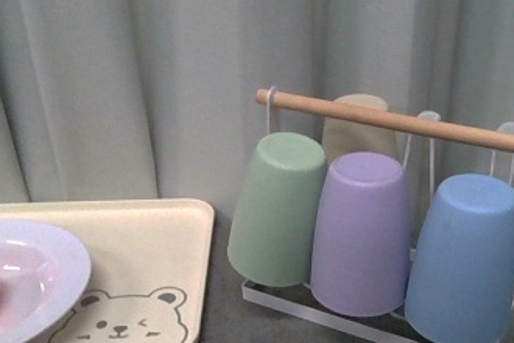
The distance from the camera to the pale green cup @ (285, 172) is 45.4cm.
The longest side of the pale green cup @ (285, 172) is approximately 12.2cm.
